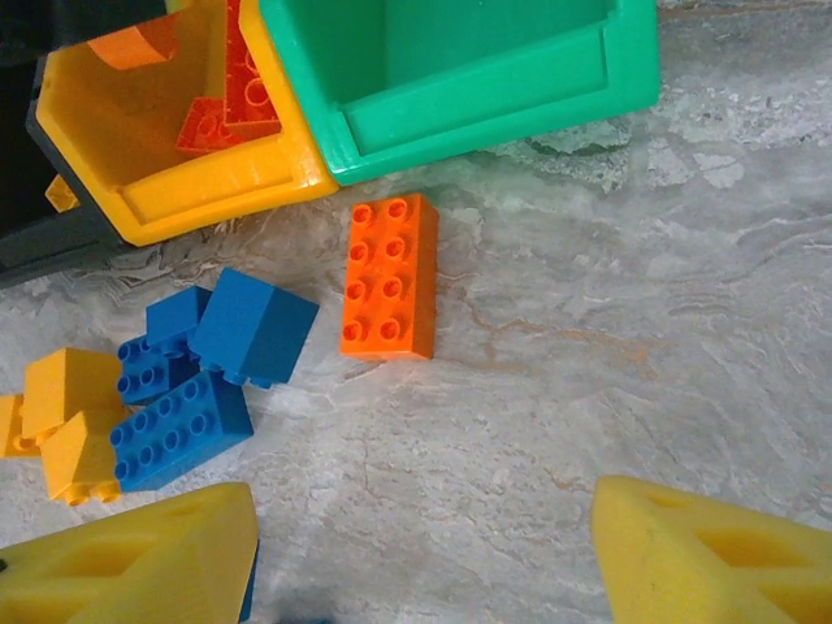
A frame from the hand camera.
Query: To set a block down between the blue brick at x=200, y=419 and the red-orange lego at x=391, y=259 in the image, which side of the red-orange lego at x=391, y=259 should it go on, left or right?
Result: left
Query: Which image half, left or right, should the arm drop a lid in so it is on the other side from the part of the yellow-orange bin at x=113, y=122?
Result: right
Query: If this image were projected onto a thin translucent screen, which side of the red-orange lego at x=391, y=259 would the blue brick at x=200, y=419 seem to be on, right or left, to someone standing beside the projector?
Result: left
